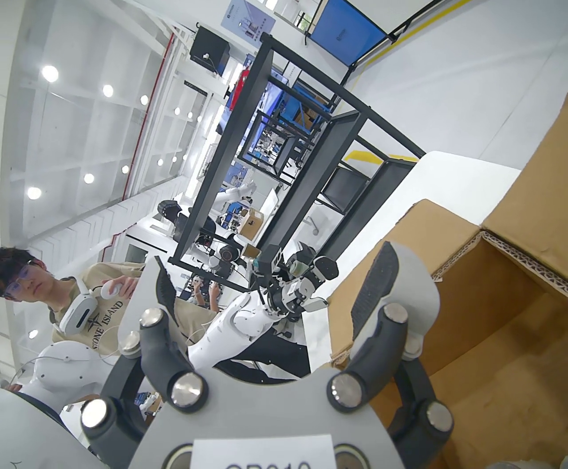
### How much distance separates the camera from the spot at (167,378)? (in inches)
about 2.6 inches

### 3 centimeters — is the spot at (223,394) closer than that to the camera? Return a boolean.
false

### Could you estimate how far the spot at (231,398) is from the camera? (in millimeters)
about 62 millimeters

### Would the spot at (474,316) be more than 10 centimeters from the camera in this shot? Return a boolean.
true

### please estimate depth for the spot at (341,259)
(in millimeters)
about 647 millimeters

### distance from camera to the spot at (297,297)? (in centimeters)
about 44.0 centimeters

